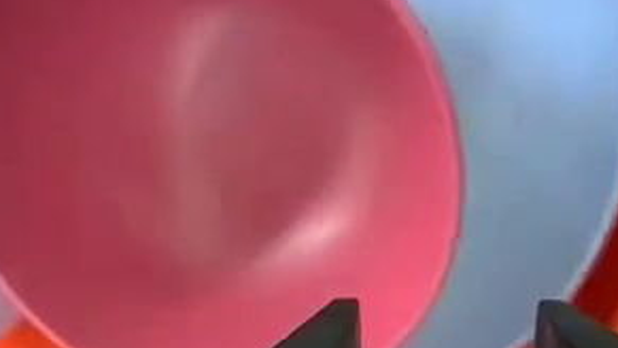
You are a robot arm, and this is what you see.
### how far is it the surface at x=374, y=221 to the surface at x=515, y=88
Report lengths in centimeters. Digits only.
6.9

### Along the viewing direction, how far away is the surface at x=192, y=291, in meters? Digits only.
0.232

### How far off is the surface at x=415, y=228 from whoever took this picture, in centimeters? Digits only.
19.6

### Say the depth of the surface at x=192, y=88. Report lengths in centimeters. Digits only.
24.0

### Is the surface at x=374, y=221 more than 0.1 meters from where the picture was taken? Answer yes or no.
yes

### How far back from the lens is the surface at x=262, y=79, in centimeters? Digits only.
23.6

